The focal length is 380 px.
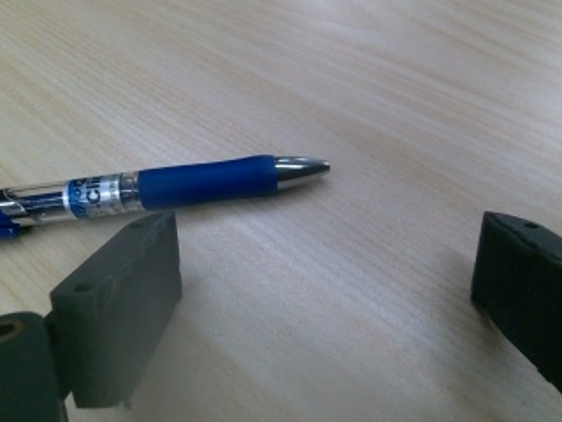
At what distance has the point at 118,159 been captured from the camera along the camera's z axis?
0.414 ft

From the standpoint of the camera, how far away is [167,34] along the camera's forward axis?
157mm

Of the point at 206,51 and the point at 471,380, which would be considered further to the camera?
the point at 206,51

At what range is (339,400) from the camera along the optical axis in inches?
3.54

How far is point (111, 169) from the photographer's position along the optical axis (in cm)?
12.4

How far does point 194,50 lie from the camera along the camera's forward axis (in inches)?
5.96

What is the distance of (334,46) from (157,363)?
12.8 cm

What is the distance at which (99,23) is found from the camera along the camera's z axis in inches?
6.34

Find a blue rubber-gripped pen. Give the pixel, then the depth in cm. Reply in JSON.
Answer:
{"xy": [139, 187], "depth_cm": 10.7}

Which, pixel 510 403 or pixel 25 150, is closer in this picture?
pixel 510 403

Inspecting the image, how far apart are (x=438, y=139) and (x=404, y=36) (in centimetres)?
5.3

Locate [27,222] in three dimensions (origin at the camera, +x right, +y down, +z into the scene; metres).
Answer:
(-0.071, 0.003, 0.109)

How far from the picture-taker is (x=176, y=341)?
0.320 ft

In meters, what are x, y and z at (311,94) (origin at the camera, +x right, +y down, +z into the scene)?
(0.011, -0.042, 0.138)

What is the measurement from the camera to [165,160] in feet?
0.412

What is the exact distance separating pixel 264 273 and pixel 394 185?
4.9cm

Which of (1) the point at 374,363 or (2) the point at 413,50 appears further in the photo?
(2) the point at 413,50

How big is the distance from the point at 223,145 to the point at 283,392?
0.255 ft
